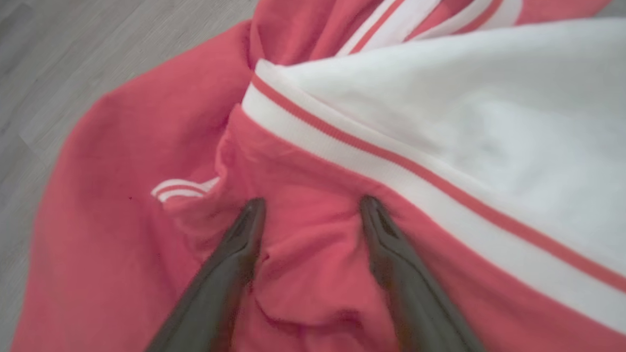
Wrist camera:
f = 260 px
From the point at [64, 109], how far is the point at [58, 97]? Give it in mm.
53 mm

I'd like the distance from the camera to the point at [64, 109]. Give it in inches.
25.2 in

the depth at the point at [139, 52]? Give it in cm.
67.3 cm

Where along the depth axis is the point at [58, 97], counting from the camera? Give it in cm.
65.4 cm

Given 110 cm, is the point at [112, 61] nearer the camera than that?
yes

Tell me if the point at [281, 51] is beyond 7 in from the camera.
no

